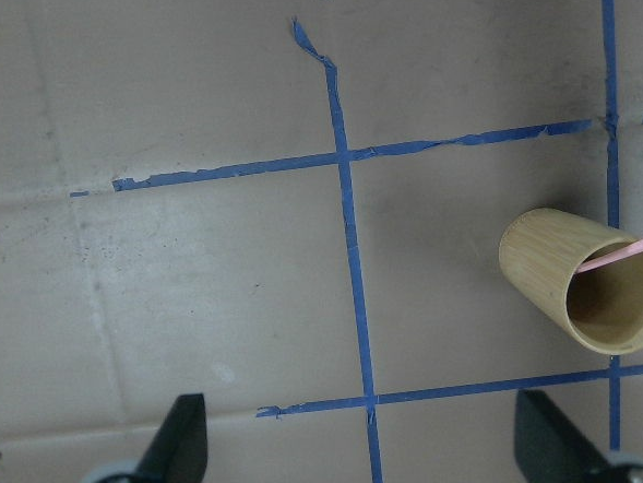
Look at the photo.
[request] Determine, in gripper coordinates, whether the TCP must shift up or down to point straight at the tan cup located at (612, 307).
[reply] Down.
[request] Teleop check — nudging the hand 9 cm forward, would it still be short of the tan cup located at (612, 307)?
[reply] Yes.
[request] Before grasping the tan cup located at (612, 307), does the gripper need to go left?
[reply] No.
